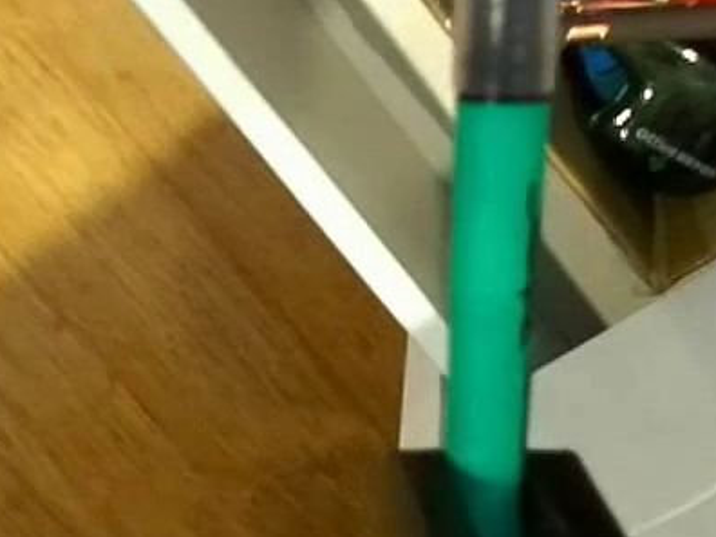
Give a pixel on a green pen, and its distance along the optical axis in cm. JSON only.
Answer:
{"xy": [498, 264], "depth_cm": 15.8}

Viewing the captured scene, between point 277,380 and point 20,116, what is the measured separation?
0.267m

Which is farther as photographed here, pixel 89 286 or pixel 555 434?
pixel 89 286

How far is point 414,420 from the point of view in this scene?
454 millimetres

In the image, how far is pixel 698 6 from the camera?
1.428ft

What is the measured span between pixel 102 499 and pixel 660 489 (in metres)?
0.788

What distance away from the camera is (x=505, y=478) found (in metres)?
0.159

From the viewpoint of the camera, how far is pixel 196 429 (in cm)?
101.3

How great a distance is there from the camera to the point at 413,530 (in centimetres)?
14.8

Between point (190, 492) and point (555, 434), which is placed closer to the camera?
point (555, 434)

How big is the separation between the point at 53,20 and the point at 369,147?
0.473m

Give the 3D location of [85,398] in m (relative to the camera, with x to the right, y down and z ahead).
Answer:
(-0.211, 0.101, 1.010)

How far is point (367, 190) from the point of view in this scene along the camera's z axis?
45.3 cm

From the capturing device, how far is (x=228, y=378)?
991mm

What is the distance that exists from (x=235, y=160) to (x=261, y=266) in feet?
0.266

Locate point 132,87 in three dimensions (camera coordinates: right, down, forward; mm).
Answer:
(-153, -122, 904)

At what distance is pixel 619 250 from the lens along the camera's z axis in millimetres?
450
